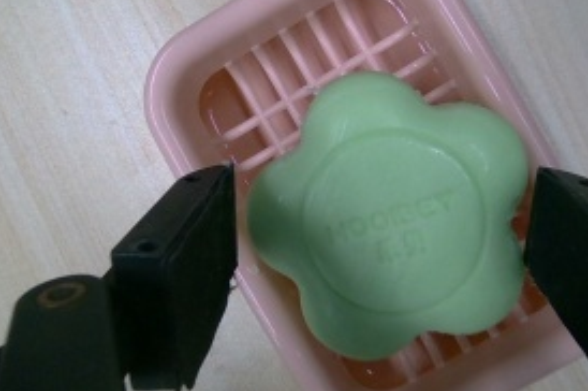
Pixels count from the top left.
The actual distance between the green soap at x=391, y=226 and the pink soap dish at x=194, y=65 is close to 0.06 metres.
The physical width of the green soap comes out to 0.05 metres.
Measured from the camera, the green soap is 0.09 metres away.
